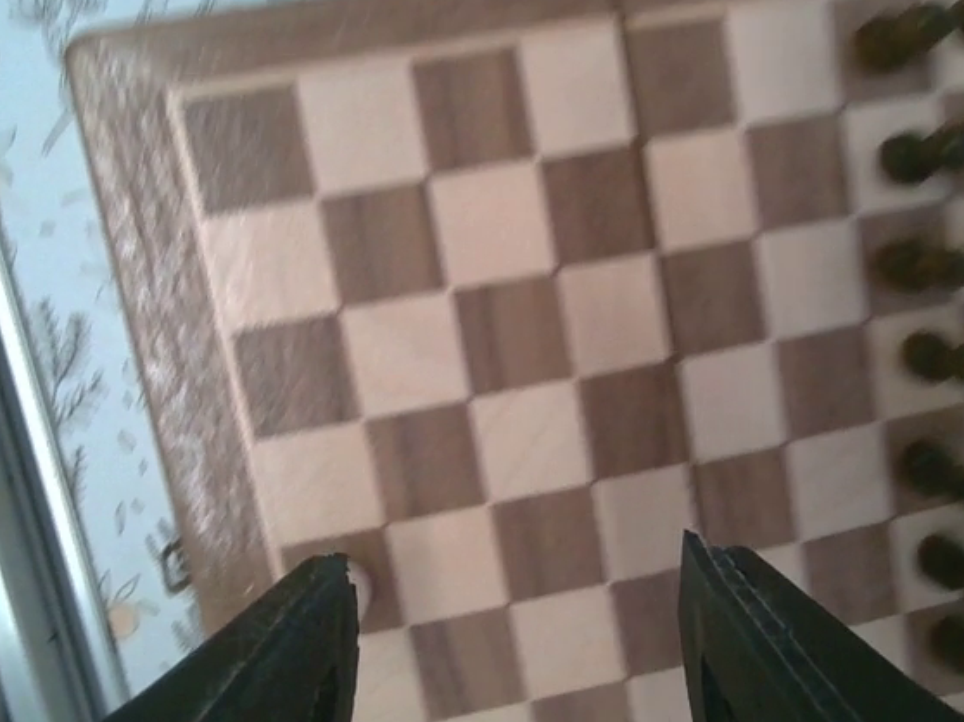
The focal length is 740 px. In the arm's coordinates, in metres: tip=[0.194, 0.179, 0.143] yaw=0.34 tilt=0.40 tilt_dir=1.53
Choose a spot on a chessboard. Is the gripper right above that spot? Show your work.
Chessboard: at (503, 209)
Where the gripper would land: (478, 424)
Gap right in the picture ≈ 0.007 m
Gap up in the picture ≈ 0.060 m
Picture right, in the arm's axes = (cos(yaw), sin(yaw)) = (cos(0.34), sin(0.34)) = (0.943, 0.333)
Picture up, in the arm's axes = (-sin(yaw), cos(yaw)) = (-0.333, 0.943)
Move = gap right * picture right + gap up * picture up = 0.007 * (0.943, 0.333) + 0.060 * (-0.333, 0.943) = (-0.013, 0.059) m
New position = tip + move = (0.194, 0.179) + (-0.013, 0.059) = (0.181, 0.238) m
Length of the move = sqrt((-0.013)^2 + 0.059^2) = 0.060 m
Lined up (within 0.02 m)? 0.060 >= 0.02, so no
